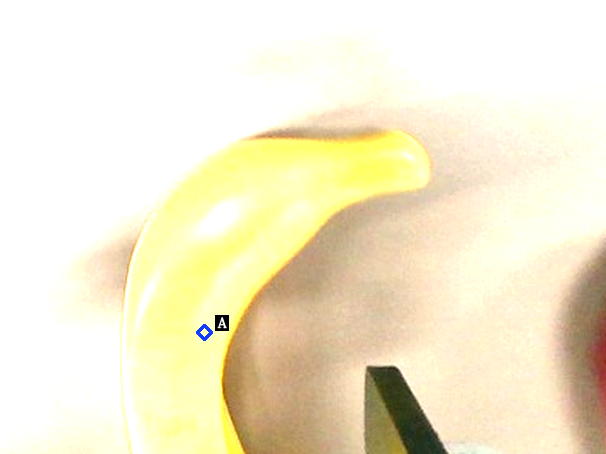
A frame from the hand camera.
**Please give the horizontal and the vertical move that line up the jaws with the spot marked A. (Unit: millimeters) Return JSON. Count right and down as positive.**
{"right_mm": 7, "down_mm": -3}

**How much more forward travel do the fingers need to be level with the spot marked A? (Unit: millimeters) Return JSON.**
{"result_mm": 26}

